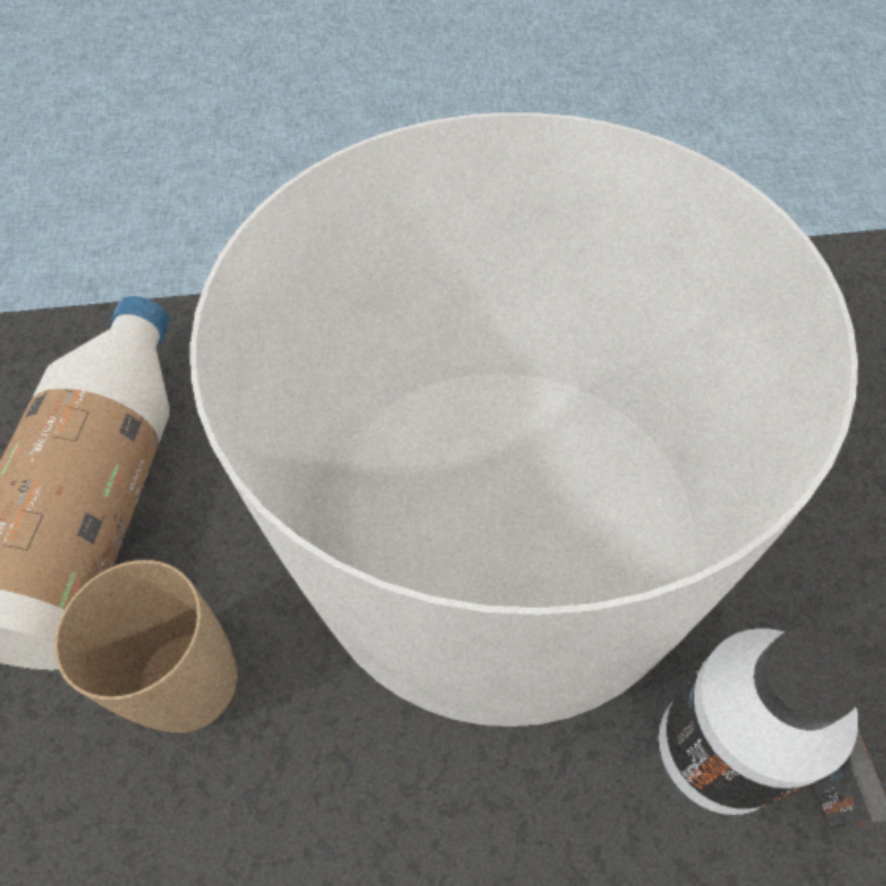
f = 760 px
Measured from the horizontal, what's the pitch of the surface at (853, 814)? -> 90°.
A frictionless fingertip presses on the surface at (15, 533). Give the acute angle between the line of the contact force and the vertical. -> 11°.
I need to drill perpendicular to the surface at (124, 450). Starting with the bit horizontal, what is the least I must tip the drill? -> 26°.
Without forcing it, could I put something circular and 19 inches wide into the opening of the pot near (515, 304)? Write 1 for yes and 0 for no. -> 0
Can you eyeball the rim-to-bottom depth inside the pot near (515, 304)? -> 6 inches.
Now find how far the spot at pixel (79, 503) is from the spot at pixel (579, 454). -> 10 inches.
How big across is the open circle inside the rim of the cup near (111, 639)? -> 2 inches.
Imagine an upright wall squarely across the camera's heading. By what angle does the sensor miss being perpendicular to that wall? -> 34°.
